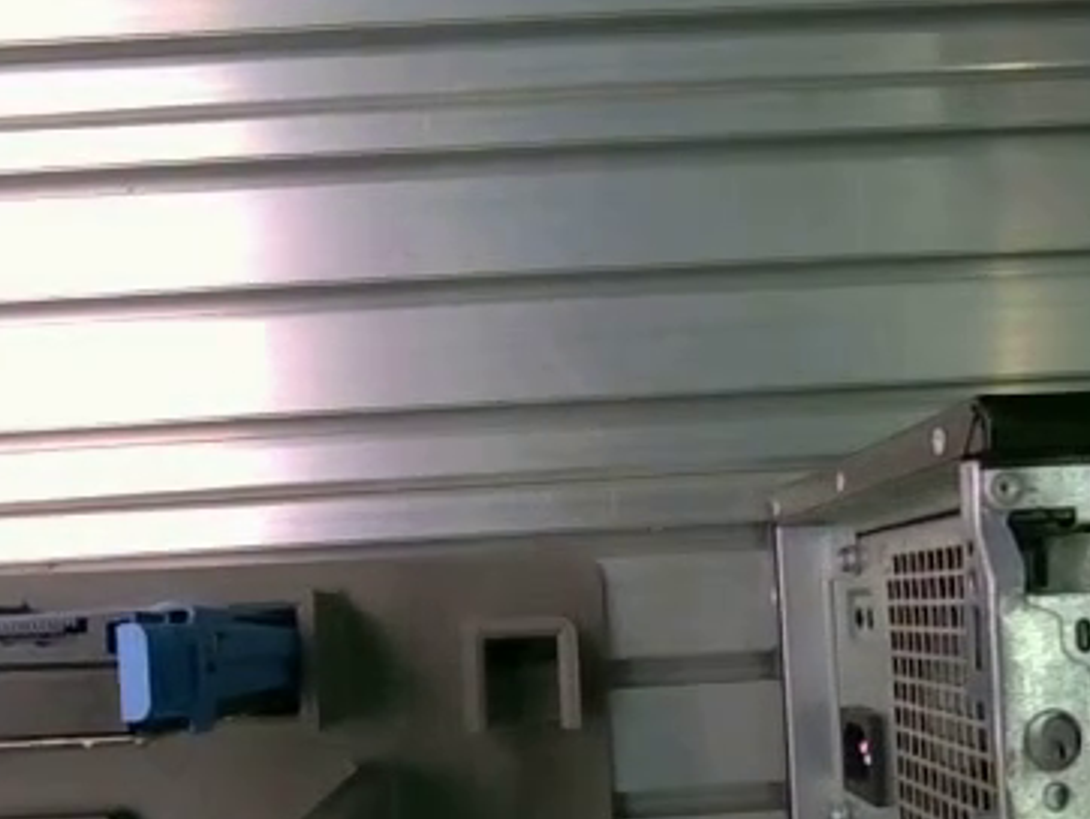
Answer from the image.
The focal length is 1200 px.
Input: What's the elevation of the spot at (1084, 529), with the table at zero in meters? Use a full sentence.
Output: The spot at (1084, 529) is 0.168 metres above the table.
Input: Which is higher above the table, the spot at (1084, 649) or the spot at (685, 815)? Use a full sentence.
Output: Of the spot at (1084, 649) and the spot at (685, 815), the spot at (1084, 649) is higher.
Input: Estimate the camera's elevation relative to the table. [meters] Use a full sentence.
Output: The lens's height over the table is 0.361 metres.
